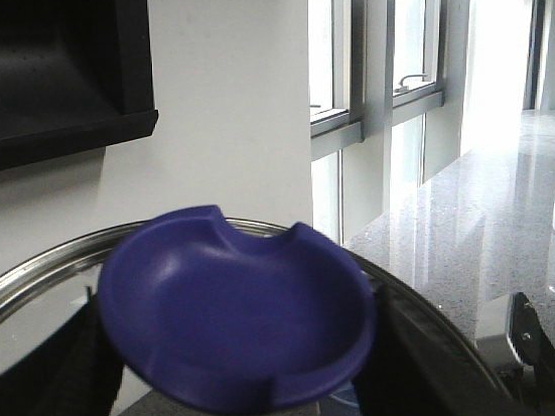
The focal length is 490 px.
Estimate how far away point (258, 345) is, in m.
0.10
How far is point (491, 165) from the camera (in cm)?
140.0
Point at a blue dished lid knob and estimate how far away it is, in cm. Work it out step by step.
Position in the image: (237, 323)
Opposite edges: (98, 286), (372, 341)
Span in pixels = √((372 − 98)² + (341 − 286)²) = 279 px
Actual span ≈ 5.8 cm
Depth = focal length × actual span ÷ span in pixels = 490 × 5.8 ÷ 279 = 10.2 cm
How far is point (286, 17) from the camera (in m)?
0.68
